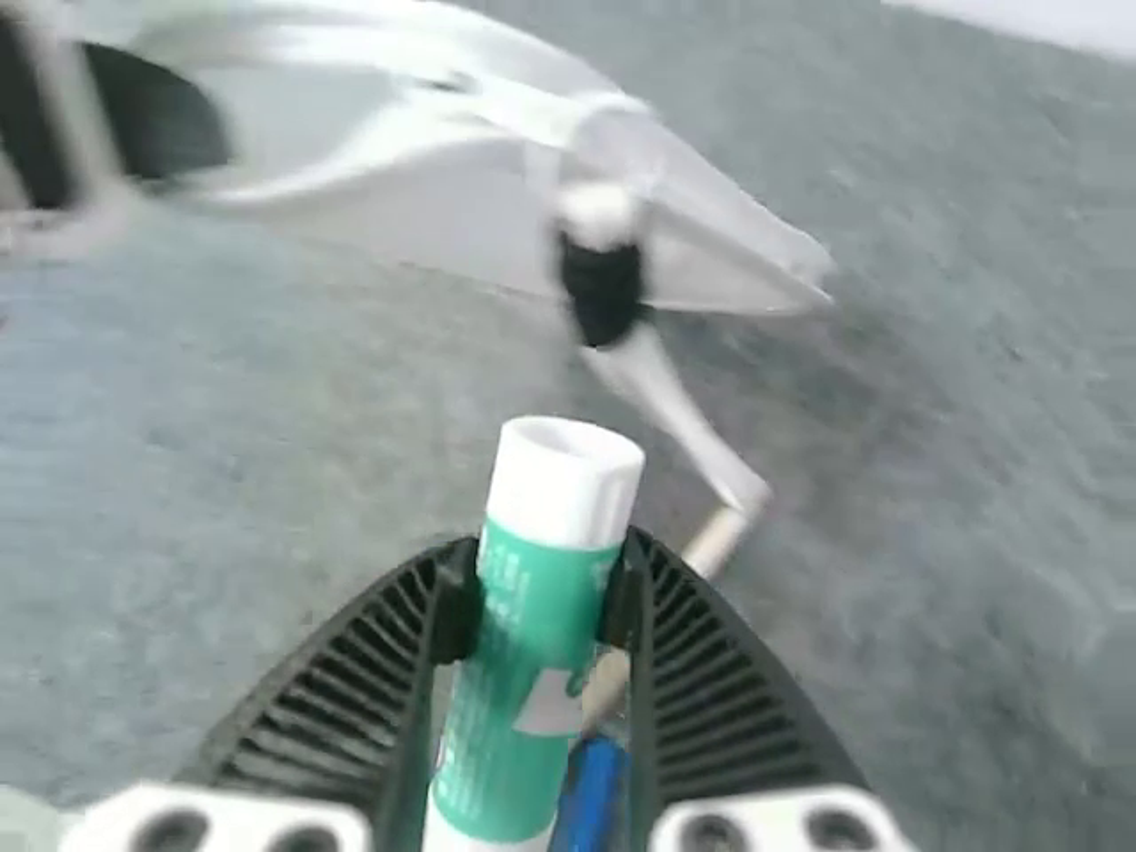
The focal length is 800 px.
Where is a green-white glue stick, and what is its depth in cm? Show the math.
Pixel: (529, 622)
Opposite edges: (479, 631), (594, 654)
Apparent size = √((594 - 479)² + (654 - 631)²) = 117 px
Physical size ≈ 1.8 cm
Depth = focal length · physical size / apparent size = 800 · 1.8 / 117 = 12.3 cm
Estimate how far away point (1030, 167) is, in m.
0.353
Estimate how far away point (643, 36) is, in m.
0.446
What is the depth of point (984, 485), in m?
0.284
